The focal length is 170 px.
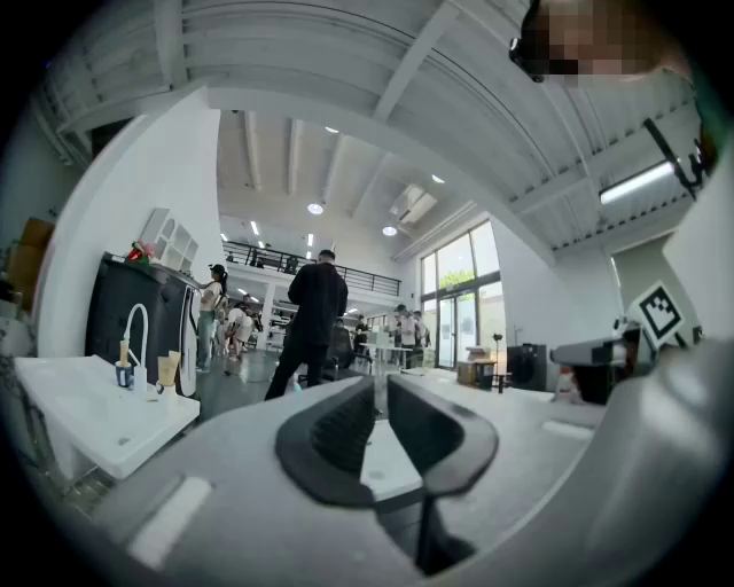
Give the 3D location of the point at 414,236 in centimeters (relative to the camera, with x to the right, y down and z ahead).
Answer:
(152.4, -202.9, 641.6)

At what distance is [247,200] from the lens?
5227 mm

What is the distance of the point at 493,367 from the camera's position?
2.909m

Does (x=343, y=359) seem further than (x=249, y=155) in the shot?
No

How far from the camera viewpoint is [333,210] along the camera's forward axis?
6649 millimetres

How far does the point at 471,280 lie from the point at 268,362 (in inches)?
221.54

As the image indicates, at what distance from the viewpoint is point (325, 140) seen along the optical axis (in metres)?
3.970

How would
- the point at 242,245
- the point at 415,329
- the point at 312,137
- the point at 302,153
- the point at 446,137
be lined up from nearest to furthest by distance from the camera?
the point at 446,137 < the point at 415,329 < the point at 312,137 < the point at 302,153 < the point at 242,245

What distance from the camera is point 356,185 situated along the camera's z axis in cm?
541.6

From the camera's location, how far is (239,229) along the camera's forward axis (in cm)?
574.2

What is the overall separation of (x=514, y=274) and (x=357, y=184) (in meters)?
5.382

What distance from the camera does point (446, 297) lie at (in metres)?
5.306

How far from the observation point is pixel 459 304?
4.834 m

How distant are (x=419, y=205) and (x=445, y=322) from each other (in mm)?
3771

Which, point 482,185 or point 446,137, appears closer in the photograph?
point 446,137

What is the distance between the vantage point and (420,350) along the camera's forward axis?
9.159 feet

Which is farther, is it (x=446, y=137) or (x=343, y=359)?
(x=343, y=359)

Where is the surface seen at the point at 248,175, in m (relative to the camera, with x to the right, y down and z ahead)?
(-4.576, -4.106, 4.752)

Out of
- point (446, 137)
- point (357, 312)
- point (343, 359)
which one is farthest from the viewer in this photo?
point (357, 312)

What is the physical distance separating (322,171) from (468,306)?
6.273m

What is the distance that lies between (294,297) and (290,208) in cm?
616.9

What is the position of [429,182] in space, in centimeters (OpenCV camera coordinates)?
(171.6, -336.6, 482.5)

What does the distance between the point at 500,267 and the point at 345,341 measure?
3784mm
